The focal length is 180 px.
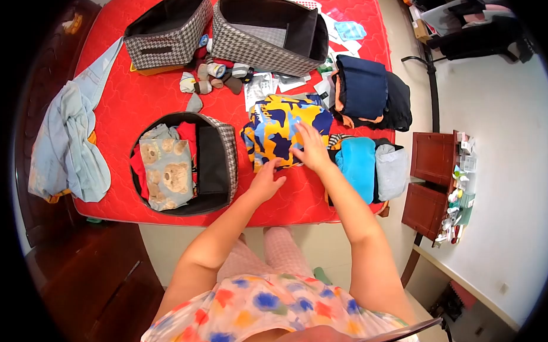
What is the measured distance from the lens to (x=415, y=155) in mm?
1198

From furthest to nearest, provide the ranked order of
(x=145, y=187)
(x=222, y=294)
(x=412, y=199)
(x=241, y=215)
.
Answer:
(x=412, y=199) → (x=145, y=187) → (x=241, y=215) → (x=222, y=294)

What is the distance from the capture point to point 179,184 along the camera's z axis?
631 mm

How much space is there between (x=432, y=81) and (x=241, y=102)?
5.861 ft

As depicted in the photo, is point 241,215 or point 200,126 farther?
point 200,126

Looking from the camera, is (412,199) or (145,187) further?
(412,199)

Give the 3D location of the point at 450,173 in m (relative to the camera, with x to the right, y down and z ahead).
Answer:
(1.243, 0.005, 0.823)

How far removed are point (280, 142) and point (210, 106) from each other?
0.363 metres

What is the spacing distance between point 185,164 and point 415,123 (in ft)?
5.580

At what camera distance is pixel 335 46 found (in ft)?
2.324

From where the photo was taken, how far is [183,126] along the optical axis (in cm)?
62.5

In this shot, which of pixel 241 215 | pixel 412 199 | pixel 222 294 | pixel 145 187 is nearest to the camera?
pixel 222 294

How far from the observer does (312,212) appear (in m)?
0.844

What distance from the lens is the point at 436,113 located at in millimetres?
1155

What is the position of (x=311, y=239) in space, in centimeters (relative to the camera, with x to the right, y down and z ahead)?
(28.8, 54.5, 134.0)

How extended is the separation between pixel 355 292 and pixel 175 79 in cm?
96.6

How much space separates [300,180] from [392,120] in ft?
1.651

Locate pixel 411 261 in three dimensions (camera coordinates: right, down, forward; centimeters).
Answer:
(156.1, 104.5, 144.8)

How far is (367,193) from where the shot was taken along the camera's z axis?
0.707 m

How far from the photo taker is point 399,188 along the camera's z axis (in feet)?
2.358

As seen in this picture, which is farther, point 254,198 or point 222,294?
point 254,198

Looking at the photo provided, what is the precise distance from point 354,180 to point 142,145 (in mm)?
855

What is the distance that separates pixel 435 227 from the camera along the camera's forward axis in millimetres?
912
